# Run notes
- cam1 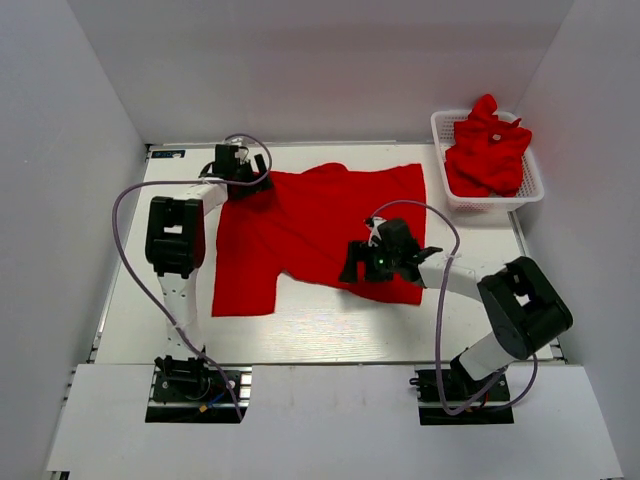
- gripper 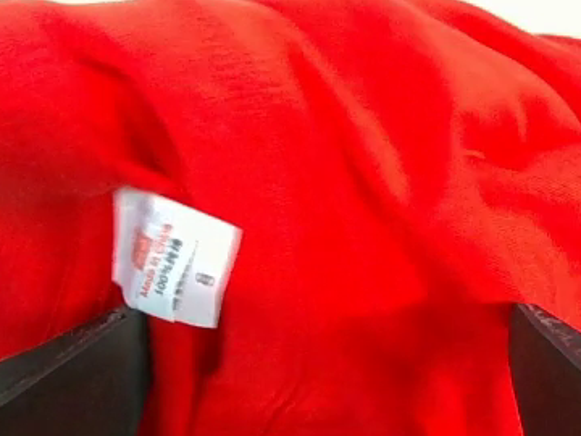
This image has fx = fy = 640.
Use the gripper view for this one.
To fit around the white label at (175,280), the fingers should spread 2.4cm.
